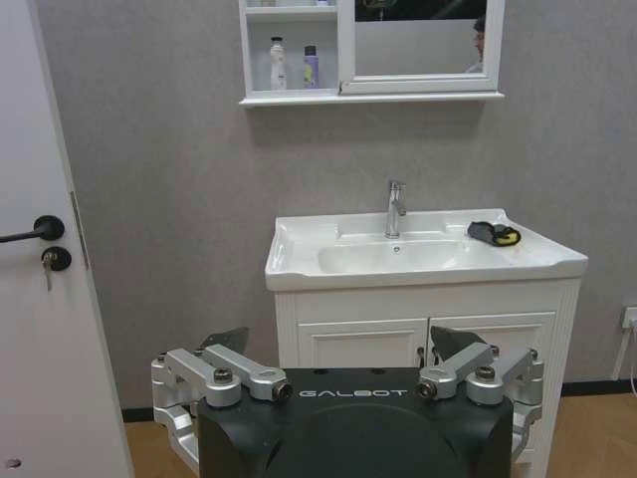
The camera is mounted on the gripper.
The point at [200, 304] lies at roughly 1.5 meters from the camera.
Measured point to point, the point at [121, 90] and the point at [291, 61] are 0.5 meters apart.
When the point at [121, 90] and the point at [606, 435] are compared by distance to the camera, the closer is the point at [121, 90].
